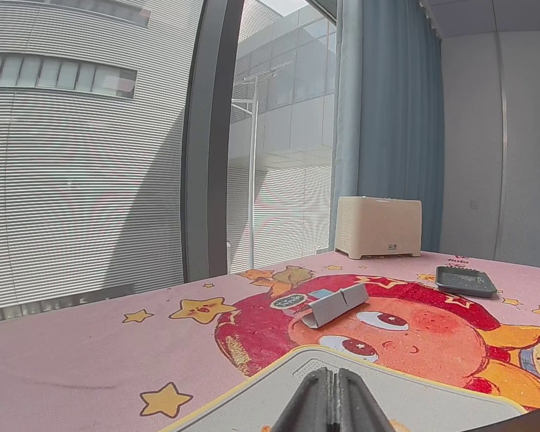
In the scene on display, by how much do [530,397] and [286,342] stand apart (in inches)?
8.83

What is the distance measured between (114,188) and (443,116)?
301.8cm

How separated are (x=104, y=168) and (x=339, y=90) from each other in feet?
3.152

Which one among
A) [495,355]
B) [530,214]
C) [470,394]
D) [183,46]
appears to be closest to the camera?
[470,394]

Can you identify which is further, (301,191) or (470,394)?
(301,191)

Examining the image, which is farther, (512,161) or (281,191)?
(512,161)

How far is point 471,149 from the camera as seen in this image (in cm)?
221.5

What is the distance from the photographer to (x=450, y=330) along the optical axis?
9.16 inches

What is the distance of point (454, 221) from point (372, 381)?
2.883 m

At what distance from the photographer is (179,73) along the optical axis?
2.406 ft

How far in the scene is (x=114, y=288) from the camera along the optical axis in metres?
0.658

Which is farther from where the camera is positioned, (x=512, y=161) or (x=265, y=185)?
(x=512, y=161)

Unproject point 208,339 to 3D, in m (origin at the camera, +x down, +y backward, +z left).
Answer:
(0.121, -0.246, 0.065)

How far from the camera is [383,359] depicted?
7.78 inches

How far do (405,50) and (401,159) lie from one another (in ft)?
2.856

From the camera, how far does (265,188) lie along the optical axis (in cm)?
107.0

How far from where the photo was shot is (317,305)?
272mm

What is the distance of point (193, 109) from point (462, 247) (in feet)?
9.117

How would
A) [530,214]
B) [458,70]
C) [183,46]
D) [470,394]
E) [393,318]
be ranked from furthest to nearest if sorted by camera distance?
[458,70]
[530,214]
[183,46]
[393,318]
[470,394]

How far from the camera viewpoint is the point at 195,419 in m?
0.137

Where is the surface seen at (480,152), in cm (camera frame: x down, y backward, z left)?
(-73.7, -213.7, -213.6)

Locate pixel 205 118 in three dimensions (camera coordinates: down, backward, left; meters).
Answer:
(-0.265, -0.707, 0.180)

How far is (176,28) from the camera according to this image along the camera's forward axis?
0.700 meters
